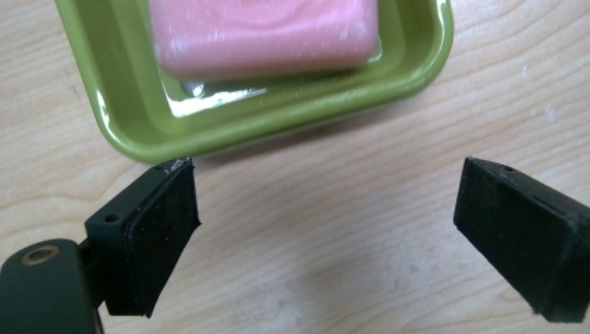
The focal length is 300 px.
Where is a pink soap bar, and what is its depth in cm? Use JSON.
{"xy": [265, 32], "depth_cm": 9.6}
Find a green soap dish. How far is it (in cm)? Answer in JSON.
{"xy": [278, 118], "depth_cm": 10.7}
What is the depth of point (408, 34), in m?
0.115
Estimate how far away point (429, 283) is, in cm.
14.8
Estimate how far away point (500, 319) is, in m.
0.149
